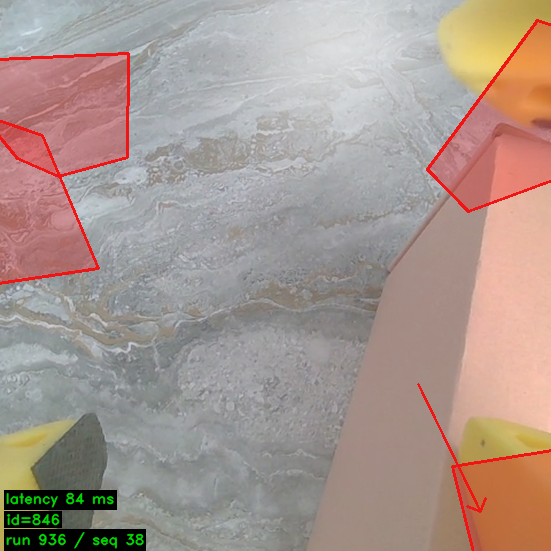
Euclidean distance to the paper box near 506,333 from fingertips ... 0.062 m
